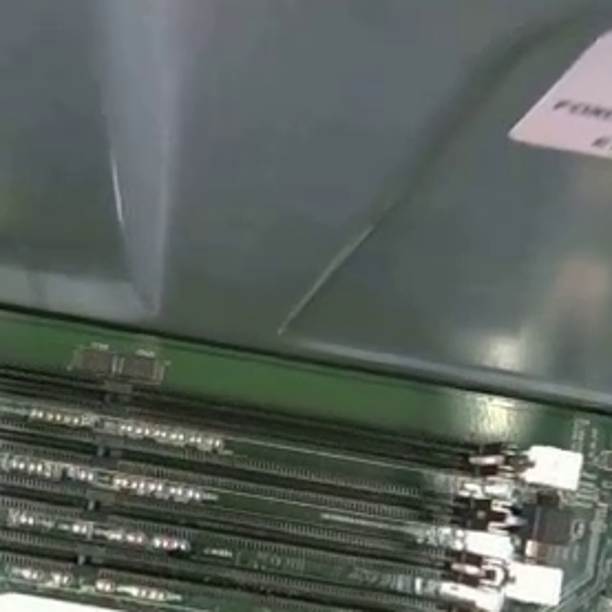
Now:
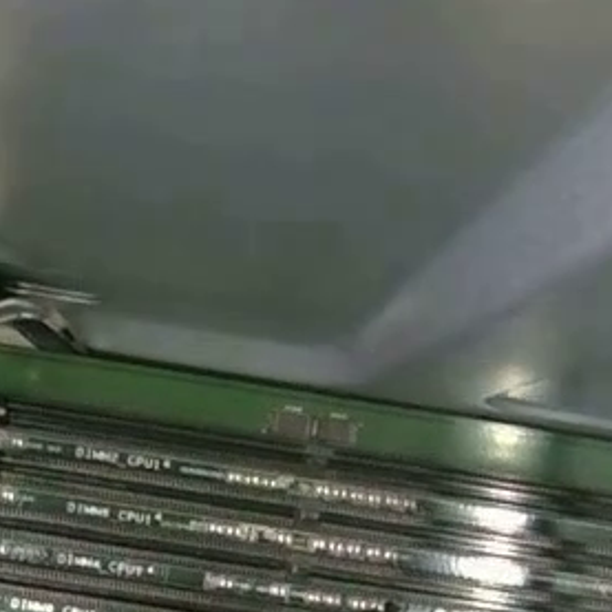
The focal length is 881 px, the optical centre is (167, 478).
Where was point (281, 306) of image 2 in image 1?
[34, 231]
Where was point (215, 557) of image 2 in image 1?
[18, 494]
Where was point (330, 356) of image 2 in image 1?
[118, 290]
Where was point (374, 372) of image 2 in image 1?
[159, 305]
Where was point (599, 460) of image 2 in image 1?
[409, 401]
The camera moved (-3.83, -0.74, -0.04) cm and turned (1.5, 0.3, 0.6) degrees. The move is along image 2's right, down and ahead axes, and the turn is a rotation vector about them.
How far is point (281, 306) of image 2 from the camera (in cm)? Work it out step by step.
Same point in image 1: (34, 231)
Lens distortion: small
With the camera's turn undone = (34, 231) rotated by (-1.5, -0.3, -0.6) degrees = (28, 257)
Disparity in x = 28 - 281 = -253 px
Pixels from centre = 28 - 167 = -139 px
Depth = (focal length × move right - pixels from centre × move ahead) / disparity = (881 × (-3.83) - (-139) × (-0.04)) / (-253) = (-3374.23 - 5.56) / (-253) = -3379.79 / (-253) = 13.4 cm
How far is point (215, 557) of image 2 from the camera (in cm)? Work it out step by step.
Same point in image 1: (18, 494)
Lens distortion: small
With the camera's turn undone = (18, 494) rotated by (-1.5, -0.3, -0.6) degrees = (13, 519)
Disparity in x = 13 - 215 = -202 px
Pixels from centre = 13 - 167 = -154 px
Depth = (focal length × move right - pixels from centre × move ahead) / disparity = (881 × (-3.83) - (-154) × (-0.04)) / (-202) = (-3374.23 - 6.16) / (-202) = -3380.39 / (-202) = 16.7 cm
